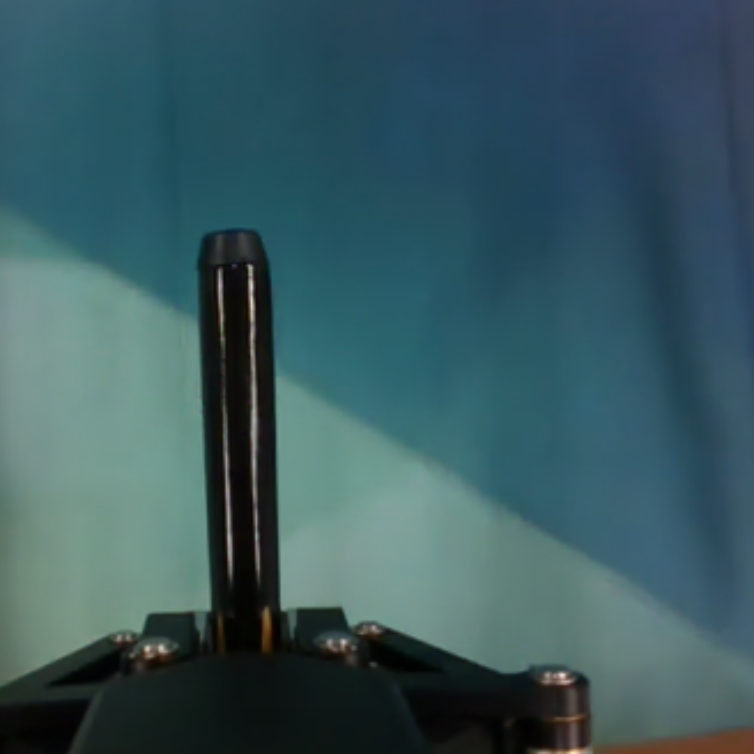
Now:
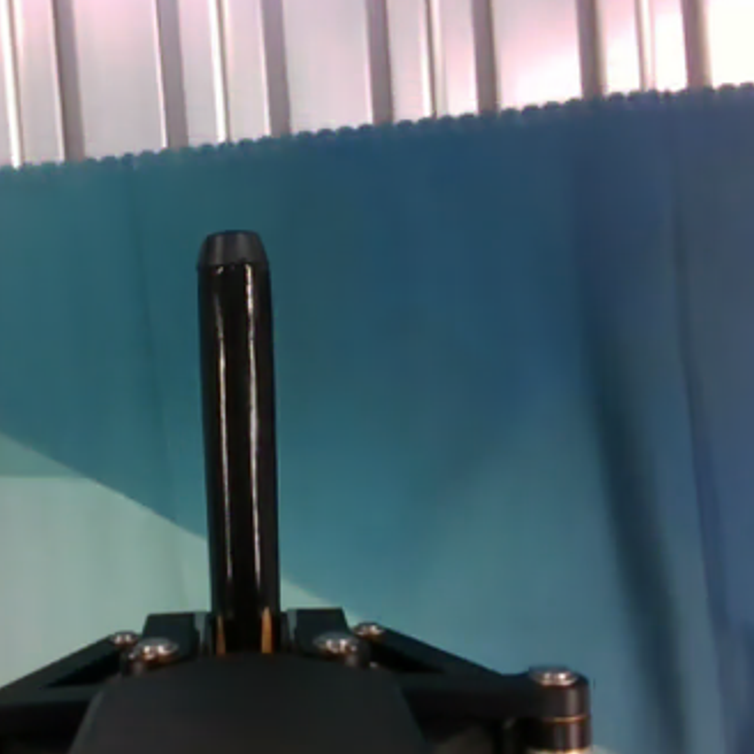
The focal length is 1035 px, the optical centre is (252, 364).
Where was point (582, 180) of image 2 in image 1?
out of view
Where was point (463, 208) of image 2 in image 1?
[504, 13]
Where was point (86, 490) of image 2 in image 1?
[92, 273]
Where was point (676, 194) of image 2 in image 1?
[718, 16]
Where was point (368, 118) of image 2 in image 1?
out of view
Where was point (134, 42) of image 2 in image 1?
out of view
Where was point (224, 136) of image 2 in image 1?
out of view
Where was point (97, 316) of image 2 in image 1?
[119, 92]
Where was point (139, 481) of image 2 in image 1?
[150, 267]
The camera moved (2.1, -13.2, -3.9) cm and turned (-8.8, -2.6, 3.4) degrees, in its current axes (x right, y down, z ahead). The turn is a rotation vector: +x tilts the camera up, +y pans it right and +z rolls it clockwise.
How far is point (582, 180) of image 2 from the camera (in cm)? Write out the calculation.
Same point in image 1: out of view, so can't triangulate
Depth by eye ≈ 39.3 cm
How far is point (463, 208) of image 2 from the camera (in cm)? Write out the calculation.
Same point in image 1: (504, 13)
Lens distortion: small
With the camera's turn undone = (504, 13) rotated by (8.8, 2.6, -3.4) degrees = (546, -199)
Disparity in y = -199 − 208 = -407 px
Pixels from centre = -199 − 364 = -563 px
Depth = (focal length × move down − pixels from centre × move ahead) ÷ disparity = (1035 × (-13.2) − (-563) × (-3.9)) ÷ (-407) = (-13662 − 2195.7) ÷ (-407) = -15857.7 ÷ (-407) = 39.0 cm
